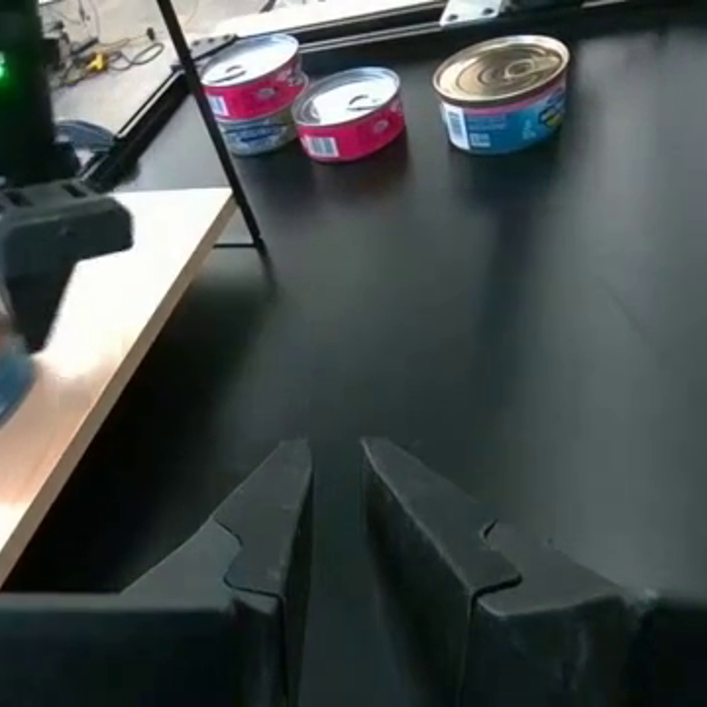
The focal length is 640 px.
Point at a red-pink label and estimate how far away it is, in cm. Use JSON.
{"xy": [332, 144], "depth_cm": 48.9}
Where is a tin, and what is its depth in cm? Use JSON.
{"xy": [499, 81], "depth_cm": 42.8}
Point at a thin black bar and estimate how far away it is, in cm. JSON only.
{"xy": [250, 222], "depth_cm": 44.1}
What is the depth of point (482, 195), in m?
0.41
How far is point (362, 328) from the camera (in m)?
0.36
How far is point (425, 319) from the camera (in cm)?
35.4
